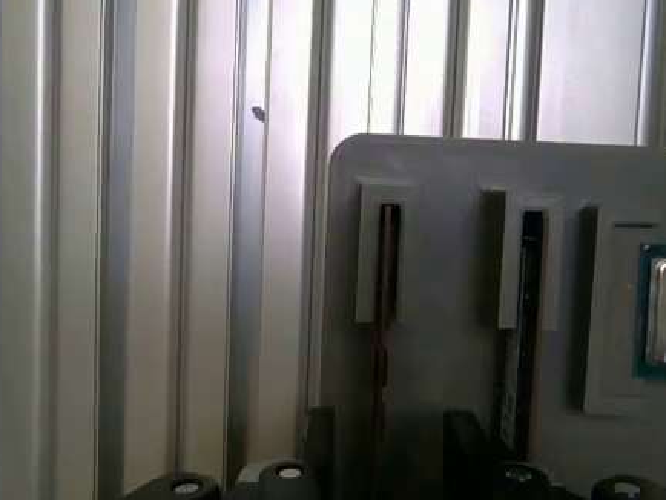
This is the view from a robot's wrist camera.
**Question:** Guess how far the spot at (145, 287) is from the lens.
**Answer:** 184 mm

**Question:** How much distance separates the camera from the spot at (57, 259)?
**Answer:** 184 mm

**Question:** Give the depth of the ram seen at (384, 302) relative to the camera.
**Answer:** 167 mm

